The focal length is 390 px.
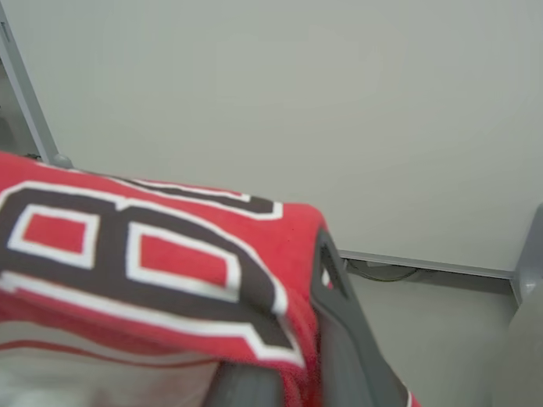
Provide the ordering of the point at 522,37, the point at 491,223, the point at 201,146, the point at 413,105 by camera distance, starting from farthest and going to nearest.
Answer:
the point at 201,146
the point at 491,223
the point at 413,105
the point at 522,37

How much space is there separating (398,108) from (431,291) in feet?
1.281

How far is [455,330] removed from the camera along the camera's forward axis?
2.171ft

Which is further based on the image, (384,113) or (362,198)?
(362,198)

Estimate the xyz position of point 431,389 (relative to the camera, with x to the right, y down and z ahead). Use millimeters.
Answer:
(254, 296, 573)

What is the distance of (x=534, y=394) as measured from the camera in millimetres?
318

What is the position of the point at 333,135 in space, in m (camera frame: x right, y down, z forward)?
(0.102, -0.113, 0.631)

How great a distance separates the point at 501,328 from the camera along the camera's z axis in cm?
65.3

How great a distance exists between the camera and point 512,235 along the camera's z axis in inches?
24.63

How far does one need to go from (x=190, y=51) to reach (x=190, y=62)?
0.016 meters

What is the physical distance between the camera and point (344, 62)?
0.563 m

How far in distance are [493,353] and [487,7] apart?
54.0 cm

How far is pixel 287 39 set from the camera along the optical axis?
1.877 ft

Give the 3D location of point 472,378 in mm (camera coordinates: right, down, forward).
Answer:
(325, 285, 578)

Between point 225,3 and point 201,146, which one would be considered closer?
point 225,3

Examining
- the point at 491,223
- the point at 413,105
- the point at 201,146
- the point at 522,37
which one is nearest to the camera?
the point at 522,37

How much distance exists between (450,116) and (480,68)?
0.076m

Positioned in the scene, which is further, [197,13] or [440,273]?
[440,273]

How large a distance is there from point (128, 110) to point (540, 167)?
2.319 ft

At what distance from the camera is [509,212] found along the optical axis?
60.4cm

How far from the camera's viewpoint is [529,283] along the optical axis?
2.087 ft

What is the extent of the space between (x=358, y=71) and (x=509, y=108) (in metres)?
0.225

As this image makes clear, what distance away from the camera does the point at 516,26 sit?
468mm
